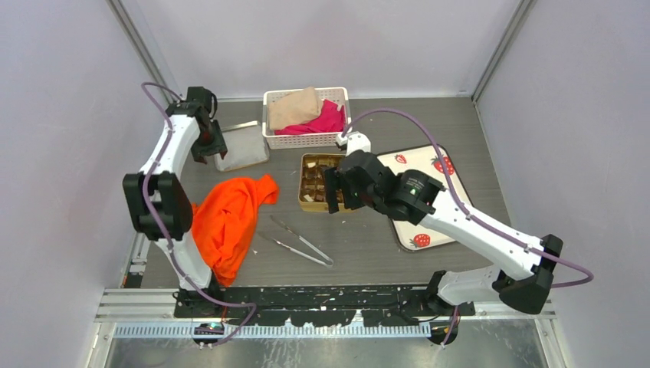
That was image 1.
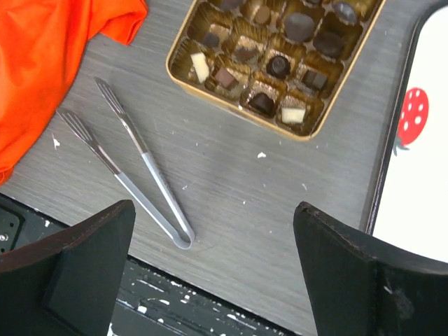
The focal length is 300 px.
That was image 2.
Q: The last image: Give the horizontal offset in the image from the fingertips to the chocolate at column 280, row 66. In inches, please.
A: 3.0 inches right.
